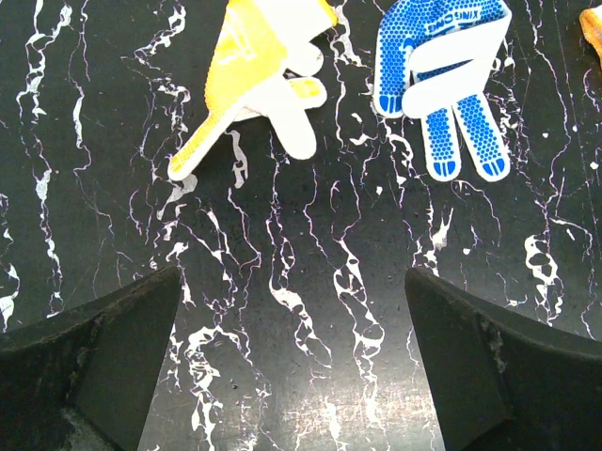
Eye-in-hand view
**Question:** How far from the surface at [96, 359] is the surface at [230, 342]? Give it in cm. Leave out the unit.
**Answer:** 23.3

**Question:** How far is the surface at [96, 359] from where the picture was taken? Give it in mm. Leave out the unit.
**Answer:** 88

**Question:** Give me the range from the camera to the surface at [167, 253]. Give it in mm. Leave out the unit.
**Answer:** 320

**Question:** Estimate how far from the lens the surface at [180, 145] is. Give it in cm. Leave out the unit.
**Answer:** 32.9

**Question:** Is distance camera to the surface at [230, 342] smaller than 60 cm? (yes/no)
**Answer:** Yes.

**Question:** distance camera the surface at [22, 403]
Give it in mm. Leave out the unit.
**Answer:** 65

